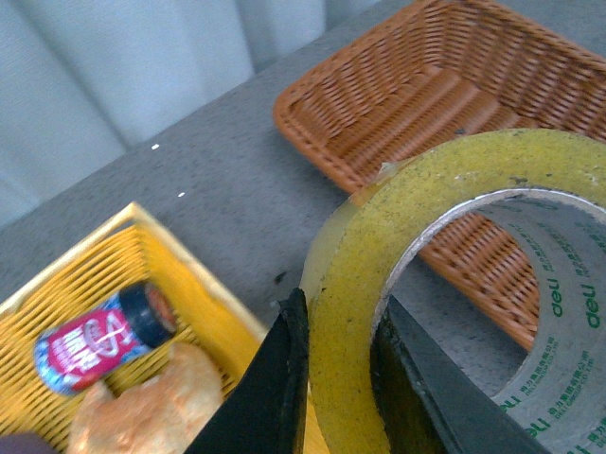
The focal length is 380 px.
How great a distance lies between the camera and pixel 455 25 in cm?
36.5

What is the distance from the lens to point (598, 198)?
0.085m

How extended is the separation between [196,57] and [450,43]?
0.823ft

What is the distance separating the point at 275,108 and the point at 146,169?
5.89 inches

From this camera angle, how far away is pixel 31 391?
0.869ft

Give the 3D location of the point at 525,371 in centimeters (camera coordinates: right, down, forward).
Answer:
(7.6, 4.7, 12.8)

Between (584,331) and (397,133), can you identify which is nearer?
(584,331)

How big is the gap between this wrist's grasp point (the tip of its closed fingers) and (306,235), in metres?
0.221

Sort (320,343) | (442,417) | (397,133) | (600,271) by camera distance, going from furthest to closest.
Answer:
(397,133), (600,271), (320,343), (442,417)

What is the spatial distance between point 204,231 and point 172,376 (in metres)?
0.134

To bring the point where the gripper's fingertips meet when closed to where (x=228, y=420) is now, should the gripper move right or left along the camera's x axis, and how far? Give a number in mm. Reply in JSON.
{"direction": "left", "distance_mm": 22}

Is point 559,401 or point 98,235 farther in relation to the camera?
point 98,235

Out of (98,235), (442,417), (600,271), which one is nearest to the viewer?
(442,417)

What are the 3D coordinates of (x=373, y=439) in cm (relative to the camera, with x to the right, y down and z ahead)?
(1.6, 4.6, 8.3)

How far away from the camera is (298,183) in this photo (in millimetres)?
347

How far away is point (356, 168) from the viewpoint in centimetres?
33.6

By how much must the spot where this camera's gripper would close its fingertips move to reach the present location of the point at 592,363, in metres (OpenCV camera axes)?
(0.075, 0.020, 0.009)

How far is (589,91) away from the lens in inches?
12.35

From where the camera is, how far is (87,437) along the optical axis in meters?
0.213

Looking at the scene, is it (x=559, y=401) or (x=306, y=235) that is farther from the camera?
(x=306, y=235)

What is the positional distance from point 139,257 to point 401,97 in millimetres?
282

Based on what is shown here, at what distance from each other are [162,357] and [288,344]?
230mm

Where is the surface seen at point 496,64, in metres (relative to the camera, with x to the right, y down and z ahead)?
(0.183, -0.159, 0.354)

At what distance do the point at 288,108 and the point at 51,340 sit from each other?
9.17 inches

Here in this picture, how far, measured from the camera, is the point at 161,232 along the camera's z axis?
25.6 cm

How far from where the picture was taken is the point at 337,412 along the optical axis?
83mm

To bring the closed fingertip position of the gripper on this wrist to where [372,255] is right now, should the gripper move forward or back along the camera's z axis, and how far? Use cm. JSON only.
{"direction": "back", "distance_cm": 1.9}
